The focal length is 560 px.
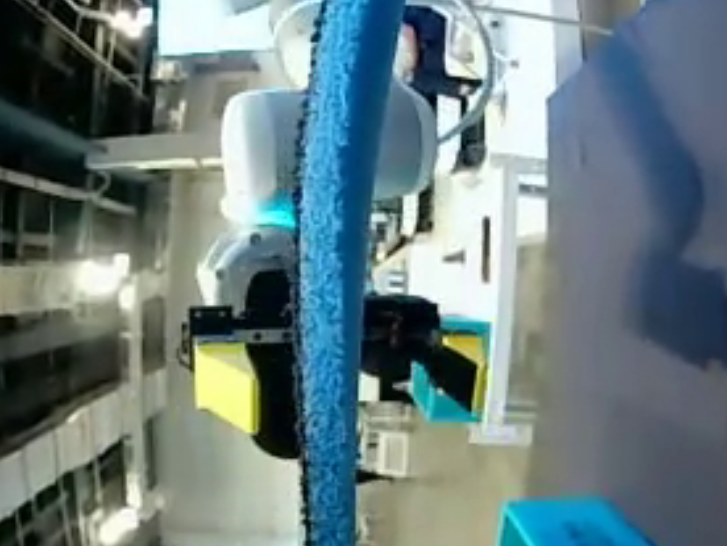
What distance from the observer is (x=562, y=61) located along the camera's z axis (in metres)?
2.56

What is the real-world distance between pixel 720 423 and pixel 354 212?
0.51 meters

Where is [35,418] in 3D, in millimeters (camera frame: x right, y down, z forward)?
(-4089, 1654, 5902)

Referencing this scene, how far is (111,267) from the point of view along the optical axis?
25.210ft

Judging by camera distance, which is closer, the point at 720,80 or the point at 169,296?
the point at 720,80

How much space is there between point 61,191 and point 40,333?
6.118 feet

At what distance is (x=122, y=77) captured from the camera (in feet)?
23.87

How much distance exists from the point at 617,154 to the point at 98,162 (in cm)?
752.6

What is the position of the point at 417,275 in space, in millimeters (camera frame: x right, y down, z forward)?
(413, 16, 4278)

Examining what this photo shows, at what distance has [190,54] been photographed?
182.8cm

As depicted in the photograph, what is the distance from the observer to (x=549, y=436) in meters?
0.86

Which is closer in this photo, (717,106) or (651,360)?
(717,106)

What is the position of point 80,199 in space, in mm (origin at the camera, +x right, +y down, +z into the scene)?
(-3830, -1140, 6921)

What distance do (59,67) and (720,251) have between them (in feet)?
24.11

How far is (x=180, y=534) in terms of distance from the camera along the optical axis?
8037mm

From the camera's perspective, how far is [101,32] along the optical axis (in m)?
6.64

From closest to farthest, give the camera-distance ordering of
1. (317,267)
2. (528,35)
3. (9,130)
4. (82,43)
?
1. (317,267)
2. (528,35)
3. (9,130)
4. (82,43)

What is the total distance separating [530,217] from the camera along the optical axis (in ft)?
7.77

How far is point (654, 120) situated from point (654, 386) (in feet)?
1.02

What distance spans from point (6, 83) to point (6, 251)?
197.7cm

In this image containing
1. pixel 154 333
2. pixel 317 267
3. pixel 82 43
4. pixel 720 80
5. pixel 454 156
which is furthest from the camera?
pixel 154 333

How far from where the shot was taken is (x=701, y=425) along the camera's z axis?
45.2cm
